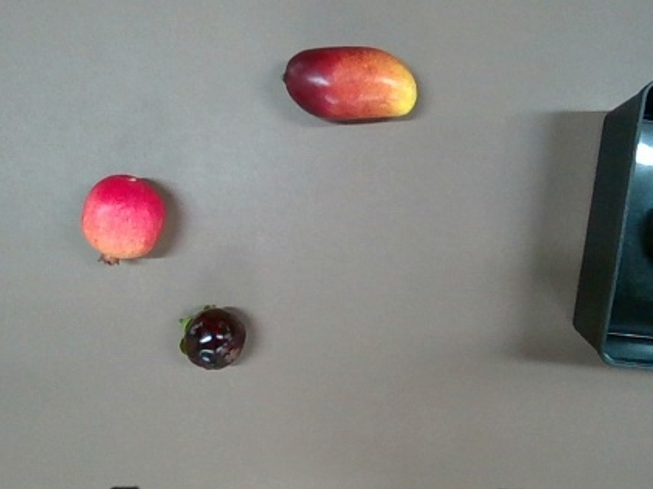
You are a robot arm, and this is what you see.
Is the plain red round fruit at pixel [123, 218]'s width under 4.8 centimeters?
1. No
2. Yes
1
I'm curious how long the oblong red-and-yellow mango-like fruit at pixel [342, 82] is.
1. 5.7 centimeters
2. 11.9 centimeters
2
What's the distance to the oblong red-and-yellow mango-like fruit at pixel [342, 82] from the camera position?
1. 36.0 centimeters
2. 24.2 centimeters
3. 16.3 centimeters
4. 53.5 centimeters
4
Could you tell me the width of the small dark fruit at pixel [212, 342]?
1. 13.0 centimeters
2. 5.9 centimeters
2
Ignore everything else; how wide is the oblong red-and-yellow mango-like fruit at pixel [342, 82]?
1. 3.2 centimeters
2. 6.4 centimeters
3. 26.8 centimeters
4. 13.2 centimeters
2
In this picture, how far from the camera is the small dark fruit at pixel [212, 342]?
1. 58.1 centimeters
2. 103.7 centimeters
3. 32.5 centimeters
1
